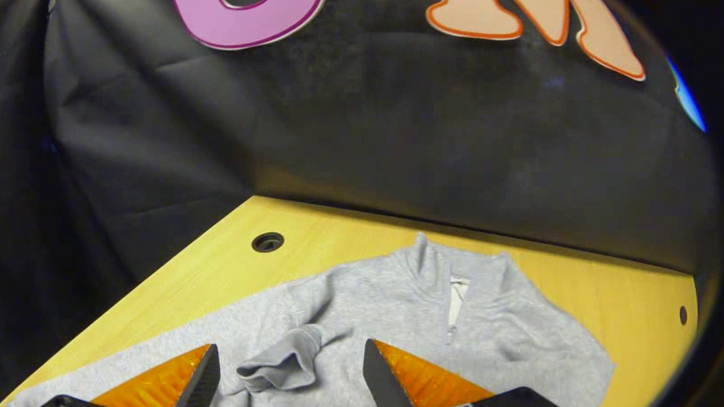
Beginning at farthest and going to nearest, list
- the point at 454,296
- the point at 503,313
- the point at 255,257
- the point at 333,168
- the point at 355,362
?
the point at 333,168
the point at 255,257
the point at 454,296
the point at 503,313
the point at 355,362

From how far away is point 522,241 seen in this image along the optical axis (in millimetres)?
432

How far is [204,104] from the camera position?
0.42m

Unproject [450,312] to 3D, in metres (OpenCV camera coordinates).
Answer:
(0.109, 0.137, 0.304)

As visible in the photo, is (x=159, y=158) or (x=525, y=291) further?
(x=159, y=158)

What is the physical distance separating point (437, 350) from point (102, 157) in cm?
74.3

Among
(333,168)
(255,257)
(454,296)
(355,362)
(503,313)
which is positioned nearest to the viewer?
(355,362)

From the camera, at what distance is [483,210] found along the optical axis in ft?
1.41

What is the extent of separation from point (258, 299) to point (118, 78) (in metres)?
0.55

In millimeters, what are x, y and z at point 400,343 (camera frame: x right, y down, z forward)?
(49, 165, 275)

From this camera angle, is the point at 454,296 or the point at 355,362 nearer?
the point at 355,362

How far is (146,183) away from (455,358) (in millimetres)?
664

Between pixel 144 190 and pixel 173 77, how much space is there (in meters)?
0.30

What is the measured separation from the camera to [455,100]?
0.36 m

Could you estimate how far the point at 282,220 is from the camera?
1.656ft

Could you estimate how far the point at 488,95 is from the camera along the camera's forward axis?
1.121 ft

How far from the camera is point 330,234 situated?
0.46 m

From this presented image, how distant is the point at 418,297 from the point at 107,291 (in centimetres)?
77.1

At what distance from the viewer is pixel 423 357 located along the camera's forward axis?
0.25 metres

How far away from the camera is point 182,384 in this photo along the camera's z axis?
7.6cm

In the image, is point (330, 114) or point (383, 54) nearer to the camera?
point (383, 54)

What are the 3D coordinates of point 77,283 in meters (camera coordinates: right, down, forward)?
(-0.671, 0.207, 0.416)

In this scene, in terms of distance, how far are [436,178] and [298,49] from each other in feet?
0.95
